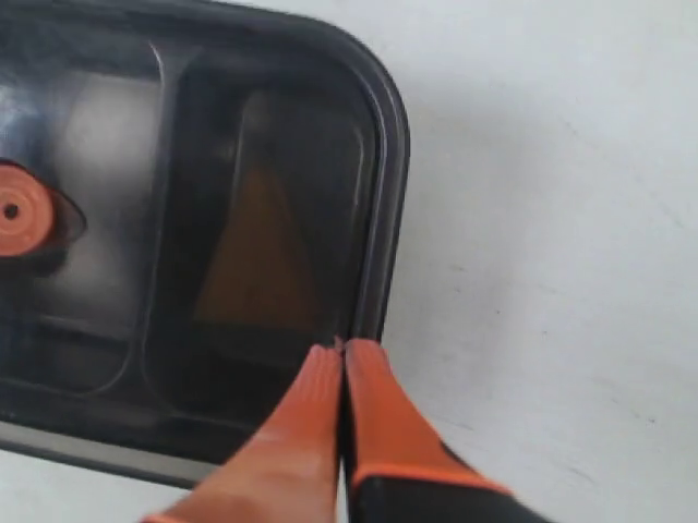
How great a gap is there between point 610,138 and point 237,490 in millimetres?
219

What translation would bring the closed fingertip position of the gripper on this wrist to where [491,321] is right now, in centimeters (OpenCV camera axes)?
(6.5, 0.5, 11.9)

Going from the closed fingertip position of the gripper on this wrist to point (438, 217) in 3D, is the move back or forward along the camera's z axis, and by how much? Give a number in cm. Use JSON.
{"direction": "forward", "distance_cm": 11.9}

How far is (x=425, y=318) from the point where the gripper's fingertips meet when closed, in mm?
127

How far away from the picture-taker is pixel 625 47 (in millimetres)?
227

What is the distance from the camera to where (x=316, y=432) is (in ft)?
0.262

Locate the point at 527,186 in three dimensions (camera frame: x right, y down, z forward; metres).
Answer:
(0.078, -0.023, 0.234)

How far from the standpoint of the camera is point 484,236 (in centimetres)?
23.7

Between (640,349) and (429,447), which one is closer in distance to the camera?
(429,447)

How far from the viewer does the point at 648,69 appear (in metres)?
0.226

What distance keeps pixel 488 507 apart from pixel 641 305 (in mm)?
203

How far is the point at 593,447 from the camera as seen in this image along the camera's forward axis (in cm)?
23.8

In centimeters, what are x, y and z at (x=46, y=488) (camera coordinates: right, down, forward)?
(-14.6, 12.1, 26.4)

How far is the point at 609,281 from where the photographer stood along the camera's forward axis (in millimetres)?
233

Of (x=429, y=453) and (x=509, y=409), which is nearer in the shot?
(x=429, y=453)

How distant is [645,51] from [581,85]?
0.092 ft

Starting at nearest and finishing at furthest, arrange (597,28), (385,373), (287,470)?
(287,470) → (385,373) → (597,28)

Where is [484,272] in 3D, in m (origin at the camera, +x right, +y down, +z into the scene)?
(0.061, 0.015, 0.238)

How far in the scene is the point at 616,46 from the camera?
22.7 centimetres

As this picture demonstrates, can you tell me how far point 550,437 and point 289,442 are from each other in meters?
0.198

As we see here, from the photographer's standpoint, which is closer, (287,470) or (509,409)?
(287,470)

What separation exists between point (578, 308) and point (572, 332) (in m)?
0.011

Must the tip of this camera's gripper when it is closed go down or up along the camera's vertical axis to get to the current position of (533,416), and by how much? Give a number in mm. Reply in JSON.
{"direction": "down", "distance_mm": 47}

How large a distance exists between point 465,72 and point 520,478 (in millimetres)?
181

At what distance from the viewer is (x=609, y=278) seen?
233 mm

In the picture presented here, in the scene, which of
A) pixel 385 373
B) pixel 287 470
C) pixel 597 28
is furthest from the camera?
pixel 597 28

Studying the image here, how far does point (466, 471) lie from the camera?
0.232 ft
